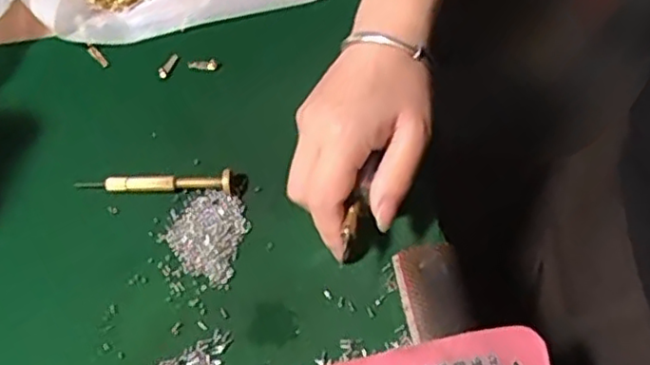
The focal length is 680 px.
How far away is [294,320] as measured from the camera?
14.13 inches

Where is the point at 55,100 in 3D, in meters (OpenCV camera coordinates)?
(-0.175, -0.054, 0.441)

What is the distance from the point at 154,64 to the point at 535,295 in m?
0.312

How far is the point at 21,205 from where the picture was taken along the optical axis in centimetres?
39.7

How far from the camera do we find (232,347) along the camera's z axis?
351 mm

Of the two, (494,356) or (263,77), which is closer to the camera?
(494,356)

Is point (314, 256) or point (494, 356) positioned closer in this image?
point (494, 356)

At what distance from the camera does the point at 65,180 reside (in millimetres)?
401

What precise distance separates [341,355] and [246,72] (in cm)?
20.5

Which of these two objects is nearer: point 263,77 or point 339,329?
point 339,329

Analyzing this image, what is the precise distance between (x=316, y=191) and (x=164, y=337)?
0.364 feet

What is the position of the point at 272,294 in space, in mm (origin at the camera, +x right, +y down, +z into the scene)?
(-29, 61, 368)

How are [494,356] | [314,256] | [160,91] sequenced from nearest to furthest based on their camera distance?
[494,356], [314,256], [160,91]

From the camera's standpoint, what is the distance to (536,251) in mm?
495

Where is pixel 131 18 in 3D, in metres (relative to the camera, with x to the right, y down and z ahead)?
(-0.135, -0.114, 0.472)

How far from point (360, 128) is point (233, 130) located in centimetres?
13.0

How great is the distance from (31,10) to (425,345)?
1.127 ft

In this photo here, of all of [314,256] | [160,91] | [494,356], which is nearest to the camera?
[494,356]

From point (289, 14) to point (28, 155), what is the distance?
195 millimetres

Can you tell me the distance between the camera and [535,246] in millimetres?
495

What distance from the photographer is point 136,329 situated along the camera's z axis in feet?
1.176

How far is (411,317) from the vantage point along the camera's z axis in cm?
35.5

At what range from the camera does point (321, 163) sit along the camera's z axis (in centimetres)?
34.7
